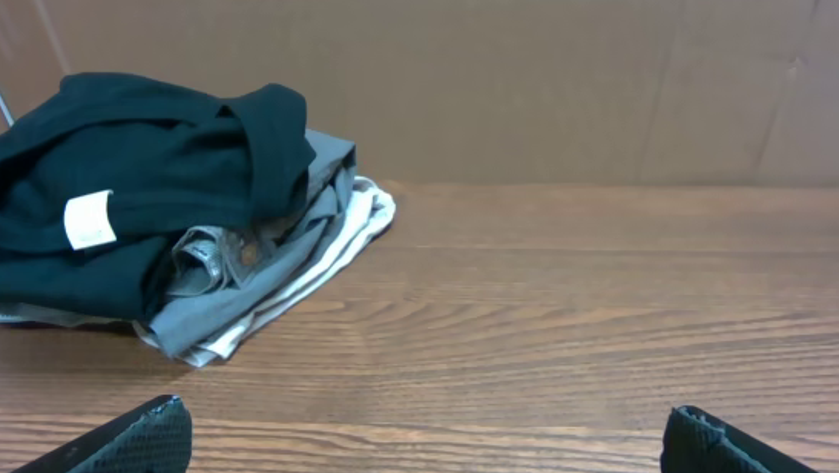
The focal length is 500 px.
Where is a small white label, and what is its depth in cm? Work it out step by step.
Location: (85, 215)
Edge pixels: (86, 195), (91, 246)
Span in the image = √((91 − 86)² + (246 − 195)²) = 51 px
Actual span ≈ 3.3 cm
Distance from the camera = focal length × actual span / span in the image = 500 × 3.3 / 51 = 32.4 cm
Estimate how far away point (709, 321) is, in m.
0.383
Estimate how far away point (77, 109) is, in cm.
35.5
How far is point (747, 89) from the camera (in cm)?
55.3
